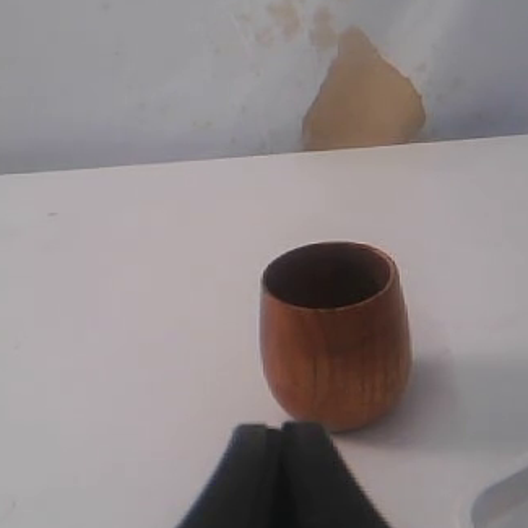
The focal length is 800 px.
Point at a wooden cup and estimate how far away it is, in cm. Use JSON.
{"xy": [335, 322], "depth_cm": 35.7}
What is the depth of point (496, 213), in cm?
57.8
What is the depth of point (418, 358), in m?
0.44
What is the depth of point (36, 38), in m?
0.71
